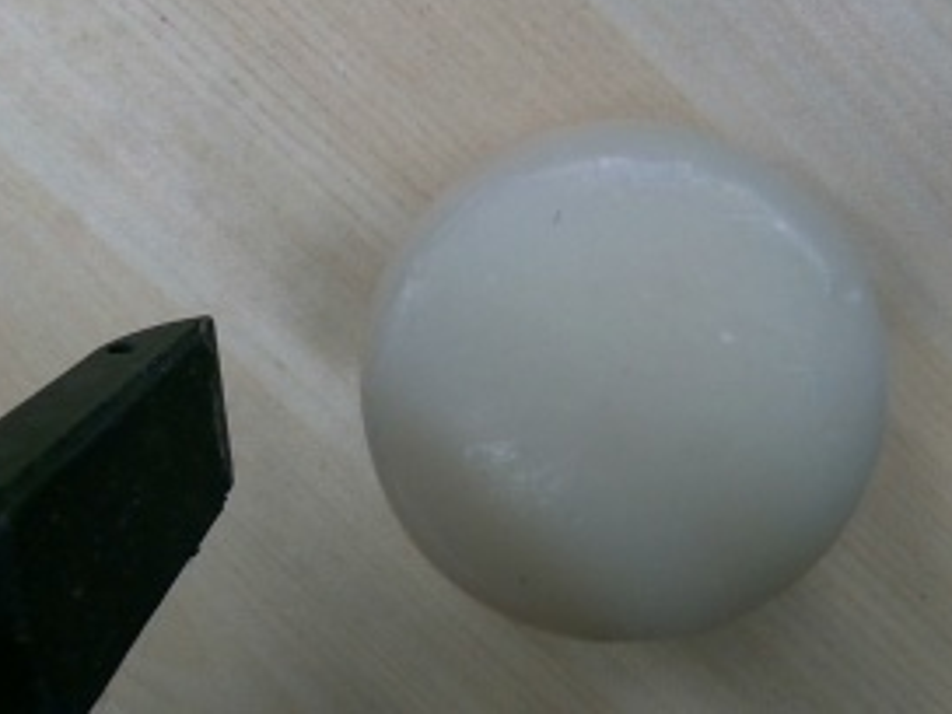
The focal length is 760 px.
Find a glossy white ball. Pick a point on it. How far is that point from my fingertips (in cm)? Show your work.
Where the fingertips would meet: pixel (587, 337), depth ~ 11.2 cm
Glossy white ball: pixel (628, 376), depth ~ 9.1 cm
Forward = object depth - fingertip depth = 9.1 - 11.2 = -2.1 cm
Right of the fingertips ~ 0.3 cm
Down from the fingertips ~ 0.3 cm
Total distance = sqrt(forward**2 + right**2 + down**2) = sqrt((-2.1)**2 + 0.3**2 + 0.3**2) = 2.1 cm
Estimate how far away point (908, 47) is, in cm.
11.5
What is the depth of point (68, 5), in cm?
11.9
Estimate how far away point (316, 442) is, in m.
0.13
